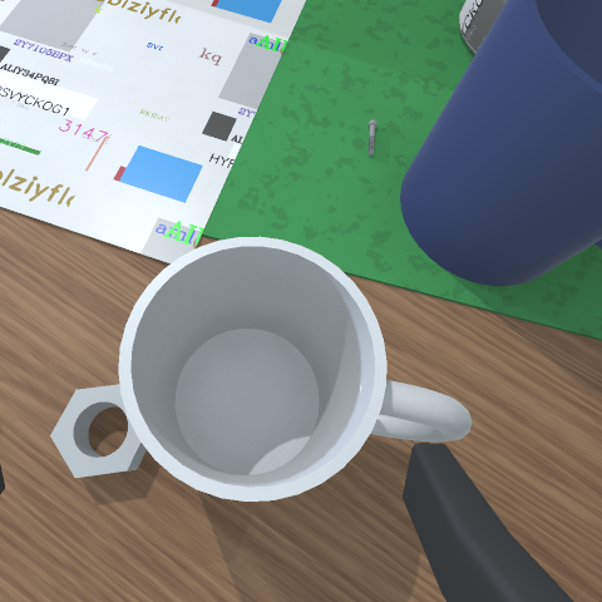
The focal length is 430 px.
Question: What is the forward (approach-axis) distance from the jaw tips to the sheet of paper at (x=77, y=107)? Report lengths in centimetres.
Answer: 17.6 centimetres

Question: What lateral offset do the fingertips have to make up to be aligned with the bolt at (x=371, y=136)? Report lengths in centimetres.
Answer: right: 7.3 centimetres

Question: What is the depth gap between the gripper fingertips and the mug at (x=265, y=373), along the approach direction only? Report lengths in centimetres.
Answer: 8.4 centimetres

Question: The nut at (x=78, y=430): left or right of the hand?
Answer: left

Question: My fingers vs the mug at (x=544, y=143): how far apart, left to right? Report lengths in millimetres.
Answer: right: 102 millimetres

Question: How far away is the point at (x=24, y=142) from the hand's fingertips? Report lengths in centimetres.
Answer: 20.5 centimetres

